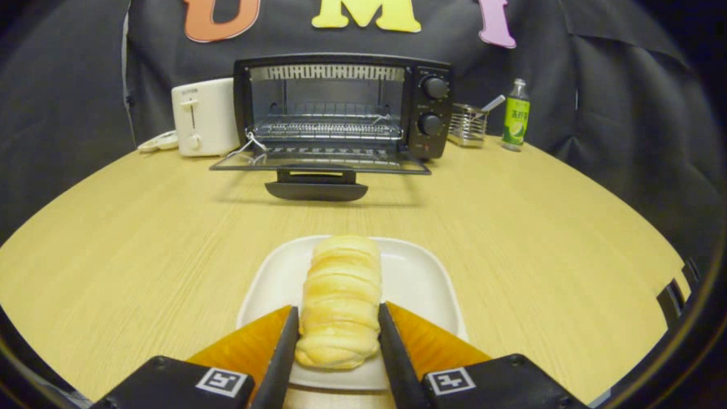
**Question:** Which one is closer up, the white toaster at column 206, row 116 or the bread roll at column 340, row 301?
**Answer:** The bread roll is the nearer one.

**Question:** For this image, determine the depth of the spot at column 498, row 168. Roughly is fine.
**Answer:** The depth is 429 mm.

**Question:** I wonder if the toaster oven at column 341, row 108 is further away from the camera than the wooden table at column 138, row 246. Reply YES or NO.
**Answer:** YES.

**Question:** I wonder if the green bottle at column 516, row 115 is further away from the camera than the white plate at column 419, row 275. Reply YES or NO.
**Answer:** YES.

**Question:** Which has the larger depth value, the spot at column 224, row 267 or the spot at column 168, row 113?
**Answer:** The spot at column 168, row 113 is farther.

